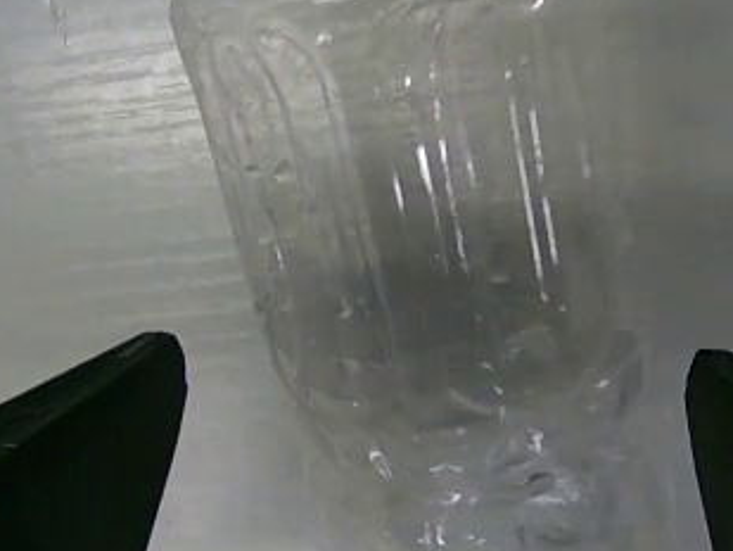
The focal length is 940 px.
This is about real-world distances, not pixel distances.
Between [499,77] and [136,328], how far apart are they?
0.097 metres

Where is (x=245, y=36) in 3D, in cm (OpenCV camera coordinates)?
(-2.4, -4.8, 19.2)

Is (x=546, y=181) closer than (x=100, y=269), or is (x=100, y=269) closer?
(x=546, y=181)

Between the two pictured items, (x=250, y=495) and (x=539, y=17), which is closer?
(x=539, y=17)

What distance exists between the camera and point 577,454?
0.196 m

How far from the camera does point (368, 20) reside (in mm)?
186

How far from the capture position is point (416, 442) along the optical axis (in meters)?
0.200

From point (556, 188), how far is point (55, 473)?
115mm

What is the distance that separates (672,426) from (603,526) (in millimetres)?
27

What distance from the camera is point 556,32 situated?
0.184 metres

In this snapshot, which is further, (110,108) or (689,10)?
(110,108)

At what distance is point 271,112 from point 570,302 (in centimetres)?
7.3

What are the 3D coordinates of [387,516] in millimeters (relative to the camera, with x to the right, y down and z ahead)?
(5, 53, 208)

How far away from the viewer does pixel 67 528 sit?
116 millimetres

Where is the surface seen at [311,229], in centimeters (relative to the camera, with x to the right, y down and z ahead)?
(-1.1, -1.0, 19.5)

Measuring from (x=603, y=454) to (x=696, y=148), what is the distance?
6.8 centimetres

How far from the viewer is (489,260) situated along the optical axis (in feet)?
0.621

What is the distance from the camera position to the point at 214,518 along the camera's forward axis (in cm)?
21.9

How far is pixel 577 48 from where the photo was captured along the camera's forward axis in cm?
18.4

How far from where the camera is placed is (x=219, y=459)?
21.6 cm

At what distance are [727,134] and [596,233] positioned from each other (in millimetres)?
33
